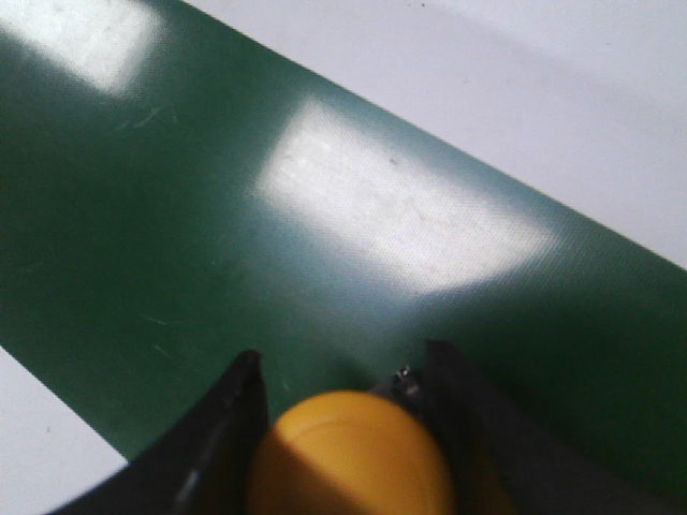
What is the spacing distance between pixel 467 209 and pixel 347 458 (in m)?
0.097

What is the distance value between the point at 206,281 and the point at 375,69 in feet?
0.454

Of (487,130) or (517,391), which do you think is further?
(487,130)

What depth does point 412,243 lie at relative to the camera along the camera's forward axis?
16.8 cm

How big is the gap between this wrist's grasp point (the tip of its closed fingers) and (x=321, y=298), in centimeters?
5.9

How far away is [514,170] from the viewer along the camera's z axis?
0.774 ft

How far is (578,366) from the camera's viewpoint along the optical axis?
15.2cm

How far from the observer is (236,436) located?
8.7 cm

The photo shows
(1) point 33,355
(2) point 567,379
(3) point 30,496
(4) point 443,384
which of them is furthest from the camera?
(3) point 30,496

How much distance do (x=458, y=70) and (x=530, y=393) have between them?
0.156m

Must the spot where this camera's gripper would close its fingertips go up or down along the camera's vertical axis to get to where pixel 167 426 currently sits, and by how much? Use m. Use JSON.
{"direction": "down", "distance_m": 0.029}

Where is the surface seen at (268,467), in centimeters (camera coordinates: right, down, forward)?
(-1.2, 3.9, 9.2)

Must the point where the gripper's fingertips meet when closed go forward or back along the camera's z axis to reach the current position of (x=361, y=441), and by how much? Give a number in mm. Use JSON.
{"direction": "back", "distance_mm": 26}

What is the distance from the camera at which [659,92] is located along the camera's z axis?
8.90 inches

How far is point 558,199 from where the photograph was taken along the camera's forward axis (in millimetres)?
230

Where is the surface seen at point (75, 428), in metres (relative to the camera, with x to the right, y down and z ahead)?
(-0.134, 0.093, 0.270)

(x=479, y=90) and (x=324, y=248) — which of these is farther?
(x=479, y=90)

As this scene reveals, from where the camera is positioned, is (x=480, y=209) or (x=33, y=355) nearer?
(x=480, y=209)

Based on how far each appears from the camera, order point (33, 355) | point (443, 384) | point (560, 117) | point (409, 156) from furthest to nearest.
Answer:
1. point (560, 117)
2. point (33, 355)
3. point (409, 156)
4. point (443, 384)

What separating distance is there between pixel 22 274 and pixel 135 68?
9.2cm

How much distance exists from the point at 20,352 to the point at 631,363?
8.19 inches

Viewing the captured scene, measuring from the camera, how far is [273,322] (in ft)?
0.578

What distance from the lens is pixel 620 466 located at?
146mm

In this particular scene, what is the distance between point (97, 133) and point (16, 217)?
0.048 metres

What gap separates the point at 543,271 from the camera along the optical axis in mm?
157

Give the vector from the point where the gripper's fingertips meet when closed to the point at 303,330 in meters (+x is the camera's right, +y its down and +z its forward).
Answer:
(-0.015, -0.004, 0.057)

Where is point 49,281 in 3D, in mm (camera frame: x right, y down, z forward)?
(-111, 14, 203)
